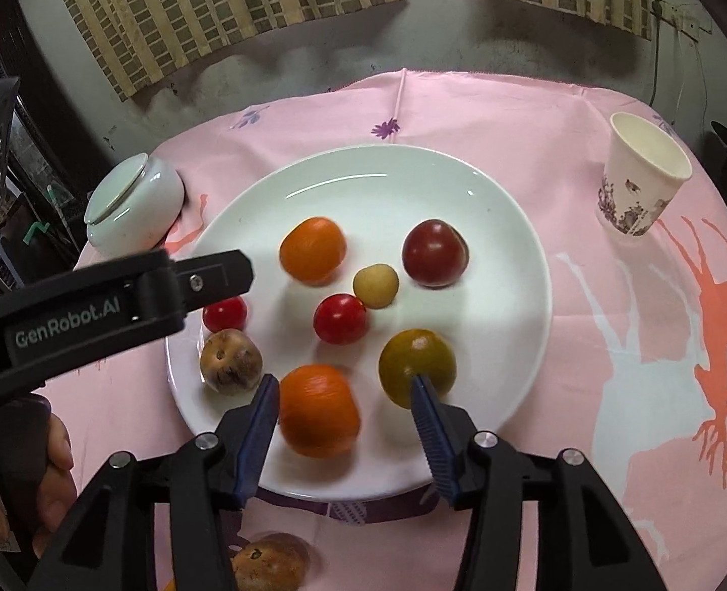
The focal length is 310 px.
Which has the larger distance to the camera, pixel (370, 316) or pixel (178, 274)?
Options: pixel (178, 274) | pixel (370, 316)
pixel (370, 316)
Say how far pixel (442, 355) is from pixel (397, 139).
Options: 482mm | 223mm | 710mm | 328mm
223mm
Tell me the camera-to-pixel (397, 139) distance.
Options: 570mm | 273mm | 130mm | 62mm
273mm
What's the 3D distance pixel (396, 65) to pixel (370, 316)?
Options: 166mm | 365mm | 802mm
802mm
